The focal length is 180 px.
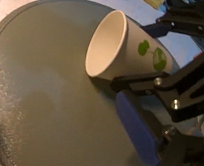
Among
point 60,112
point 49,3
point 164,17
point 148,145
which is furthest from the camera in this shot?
point 49,3

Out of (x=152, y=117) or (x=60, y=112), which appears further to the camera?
(x=60, y=112)

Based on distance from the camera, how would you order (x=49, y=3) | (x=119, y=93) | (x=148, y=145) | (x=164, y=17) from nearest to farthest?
(x=148, y=145) < (x=119, y=93) < (x=164, y=17) < (x=49, y=3)

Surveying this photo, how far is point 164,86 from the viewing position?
13.9 cm

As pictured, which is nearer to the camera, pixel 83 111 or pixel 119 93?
pixel 119 93

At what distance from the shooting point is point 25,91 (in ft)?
0.483

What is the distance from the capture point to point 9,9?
189 millimetres

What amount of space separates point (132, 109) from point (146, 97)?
0.414 feet

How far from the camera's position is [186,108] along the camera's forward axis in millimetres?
121

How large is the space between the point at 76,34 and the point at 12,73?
0.106 m

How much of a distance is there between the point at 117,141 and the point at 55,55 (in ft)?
0.363

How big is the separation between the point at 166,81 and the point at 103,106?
2.76 inches

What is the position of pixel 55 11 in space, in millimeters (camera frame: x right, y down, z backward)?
(-62, -98, -229)

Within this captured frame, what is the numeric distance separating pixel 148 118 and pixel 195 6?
16.1 cm

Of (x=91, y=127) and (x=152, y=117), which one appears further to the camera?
(x=91, y=127)

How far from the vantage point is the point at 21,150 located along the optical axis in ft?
0.395

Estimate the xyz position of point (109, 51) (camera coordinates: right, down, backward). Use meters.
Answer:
(0.007, -0.032, -0.185)

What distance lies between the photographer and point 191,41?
0.446 meters

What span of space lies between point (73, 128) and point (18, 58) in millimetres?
85

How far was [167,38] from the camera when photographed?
0.373m

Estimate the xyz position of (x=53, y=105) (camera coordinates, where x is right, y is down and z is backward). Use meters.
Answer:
(-0.042, 0.020, -0.155)

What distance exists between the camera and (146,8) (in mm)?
412

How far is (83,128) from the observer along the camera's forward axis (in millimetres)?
160
